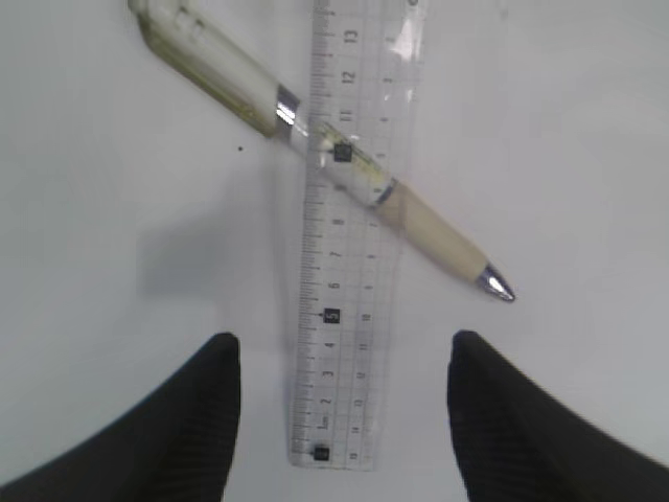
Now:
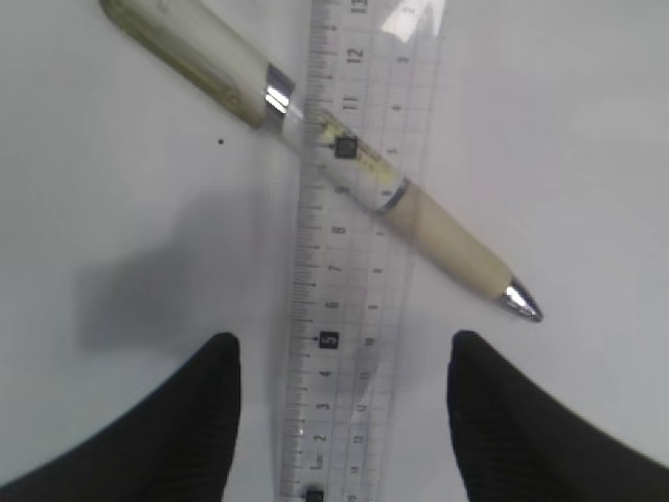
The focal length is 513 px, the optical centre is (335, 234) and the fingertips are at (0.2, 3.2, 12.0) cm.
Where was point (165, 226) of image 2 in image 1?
[198, 211]
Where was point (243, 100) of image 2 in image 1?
[257, 114]
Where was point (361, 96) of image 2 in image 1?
[354, 110]
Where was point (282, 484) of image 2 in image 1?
[294, 442]
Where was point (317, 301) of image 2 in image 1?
[321, 282]
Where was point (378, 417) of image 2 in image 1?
[375, 384]
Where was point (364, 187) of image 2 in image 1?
[358, 186]
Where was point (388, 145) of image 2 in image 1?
[377, 150]
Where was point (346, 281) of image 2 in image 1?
[346, 265]
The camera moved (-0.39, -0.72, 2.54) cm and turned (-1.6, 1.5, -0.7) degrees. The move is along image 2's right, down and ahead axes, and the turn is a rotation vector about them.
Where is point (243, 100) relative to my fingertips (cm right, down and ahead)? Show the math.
In image 1: (257, 114)
Lens distortion: small
With the camera's turn undone = (257, 114) rotated by (1.6, -1.5, 0.7) degrees = (244, 97)
Parallax in y = 97 − 100 = -3 px, too small to triangulate
Estimated depth ≈ 11.7 cm
Right of the camera = (x − centre x) × depth ÷ focal length = (243 − 335) × 11.7 ÷ 513 = -2.1 cm
Down from the camera = (y − centre y) × depth ÷ focal length = (100 − 234) × 11.7 ÷ 513 = -3.1 cm
From the fingertips = (right, down, depth) − fingertips = (-2.1, -3.1, 11.7) − (0.2, 3.2, 12.0) = (-2.3, -6.3, -0.3) cm
Would closing now pinch that exact spot? no
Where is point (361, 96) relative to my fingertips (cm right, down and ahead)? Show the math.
In image 1: (354, 110)
Lens distortion: small
With the camera's turn undone = (354, 110) rotated by (1.6, -1.5, 0.7) degrees = (342, 95)
Parallax in x = 342 − 361 = -19 px
Pixels from centre = 342 − 335 = 7 px
Depth = (focal length × move right − pixels from centre × move ahead) ÷ parallax = (513 × (-0.39) − 7 × 2.54) ÷ (-19) = (-200.07 − 17.78) ÷ (-19) = -217.85 ÷ (-19) = 11.5 cm
Right of the camera = (x − centre x) × depth ÷ focal length = (361 − 335) × 11.5 ÷ 513 = 0.6 cm
Down from the camera = (y − centre y) × depth ÷ focal length = (96 − 234) × 11.5 ÷ 513 = -3.1 cm
From the fingertips = (right, down, depth) − fingertips = (0.6, -3.1, 11.5) − (0.2, 3.2, 12.0) = (0.4, -6.3, -0.5) cm
Would closing now pinch that exact spot? no
